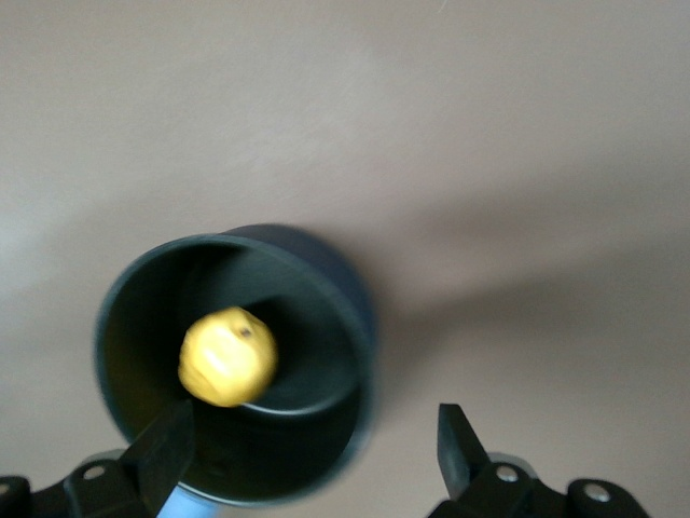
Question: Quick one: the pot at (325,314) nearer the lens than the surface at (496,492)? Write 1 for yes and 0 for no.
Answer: 0

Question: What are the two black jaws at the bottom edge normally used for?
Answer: Gripping and lifting objects

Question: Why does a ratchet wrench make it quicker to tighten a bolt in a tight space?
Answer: It turns the bolt in one direction and swings back freely, so you don't have to lift it off and reposition it.

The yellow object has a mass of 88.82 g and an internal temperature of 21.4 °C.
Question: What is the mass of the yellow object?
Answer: 88.82 g

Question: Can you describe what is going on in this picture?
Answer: A dark, round, open container stands on a plain pale surface with a rounded yellow object inside it. Two black gripper fingers reach in from the bottom edge, and a soft shadow stretches to the right.

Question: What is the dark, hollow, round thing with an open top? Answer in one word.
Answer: Container

